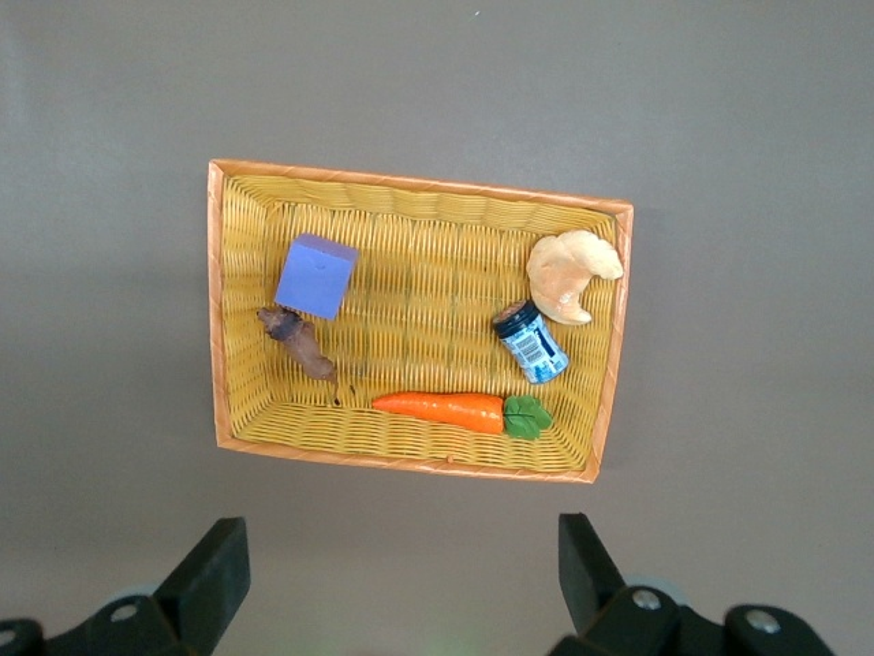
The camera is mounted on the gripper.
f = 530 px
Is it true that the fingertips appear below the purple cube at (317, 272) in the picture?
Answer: Yes
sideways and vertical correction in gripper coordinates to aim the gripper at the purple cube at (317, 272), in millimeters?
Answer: Left: 100 millimeters and up: 75 millimeters
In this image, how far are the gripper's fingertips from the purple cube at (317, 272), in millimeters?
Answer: 361 millimeters
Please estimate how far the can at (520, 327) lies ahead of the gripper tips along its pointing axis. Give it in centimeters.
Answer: 36 centimeters
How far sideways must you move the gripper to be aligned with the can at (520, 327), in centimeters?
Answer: Right: 9 centimeters
